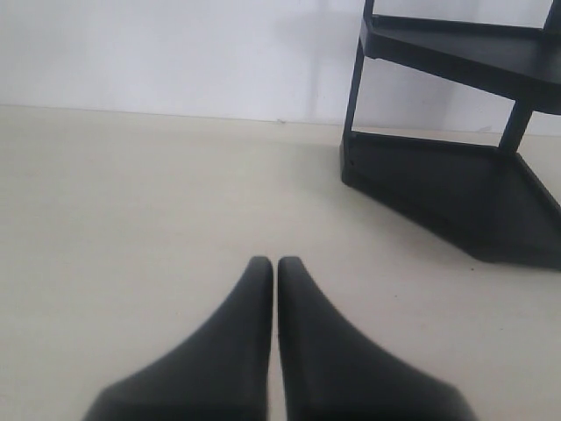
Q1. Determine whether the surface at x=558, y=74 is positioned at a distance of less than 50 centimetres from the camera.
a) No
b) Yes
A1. b)

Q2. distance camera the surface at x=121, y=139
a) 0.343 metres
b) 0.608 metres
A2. b)

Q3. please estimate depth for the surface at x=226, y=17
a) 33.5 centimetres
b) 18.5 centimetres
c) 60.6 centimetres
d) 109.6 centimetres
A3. c)

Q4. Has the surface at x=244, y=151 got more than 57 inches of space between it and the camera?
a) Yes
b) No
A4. b)

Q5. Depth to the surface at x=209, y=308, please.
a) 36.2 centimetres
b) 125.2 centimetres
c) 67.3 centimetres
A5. a)

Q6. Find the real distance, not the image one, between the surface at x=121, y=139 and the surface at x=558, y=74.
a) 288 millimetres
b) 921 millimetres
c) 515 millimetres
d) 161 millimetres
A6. c)

